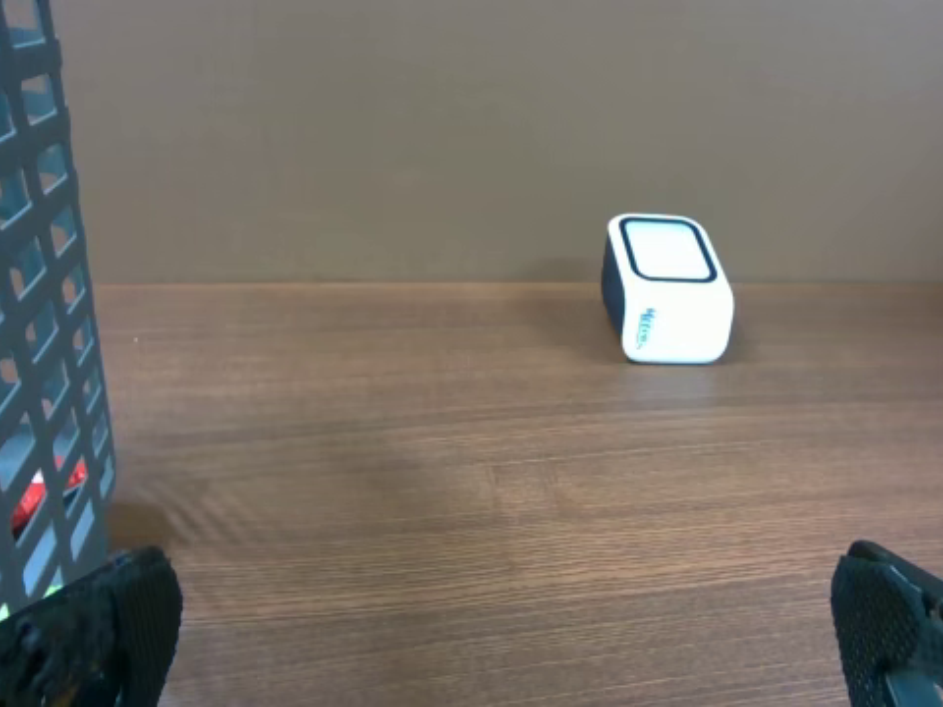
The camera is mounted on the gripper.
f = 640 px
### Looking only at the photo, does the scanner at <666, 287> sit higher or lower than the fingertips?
In the photo, the scanner at <666, 287> appears higher than the fingertips.

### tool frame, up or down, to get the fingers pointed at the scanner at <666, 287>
It's down.

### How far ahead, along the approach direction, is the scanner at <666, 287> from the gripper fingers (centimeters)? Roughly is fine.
40 centimeters more.

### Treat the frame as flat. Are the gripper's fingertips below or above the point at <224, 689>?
In the frame, the gripper's fingertips are above the point at <224, 689>.

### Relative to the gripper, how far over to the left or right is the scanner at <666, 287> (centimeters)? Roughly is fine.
From here, 12 centimeters to the right.

